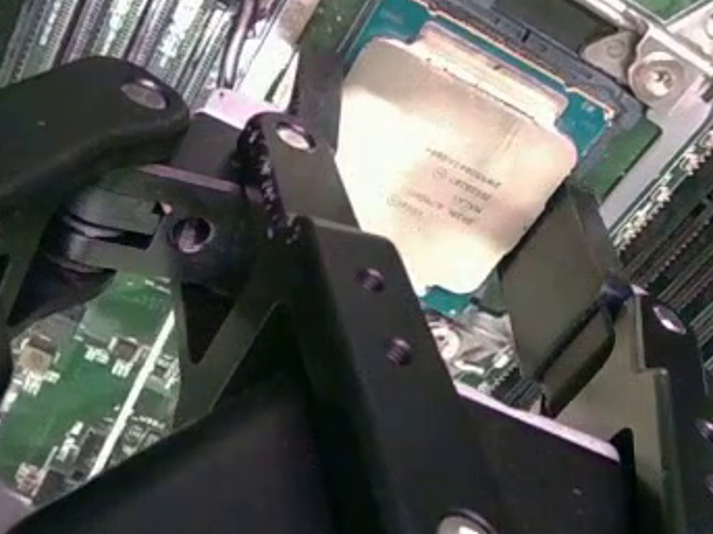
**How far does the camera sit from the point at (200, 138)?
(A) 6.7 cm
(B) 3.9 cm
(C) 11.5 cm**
C

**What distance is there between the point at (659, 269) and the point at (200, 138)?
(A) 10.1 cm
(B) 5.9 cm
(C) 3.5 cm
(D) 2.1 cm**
A

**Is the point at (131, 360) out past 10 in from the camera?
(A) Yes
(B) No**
B

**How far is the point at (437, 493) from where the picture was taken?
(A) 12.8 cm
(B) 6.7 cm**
B

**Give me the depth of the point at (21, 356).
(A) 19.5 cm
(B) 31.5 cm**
A

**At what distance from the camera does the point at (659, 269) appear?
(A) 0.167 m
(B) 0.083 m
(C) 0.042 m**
A

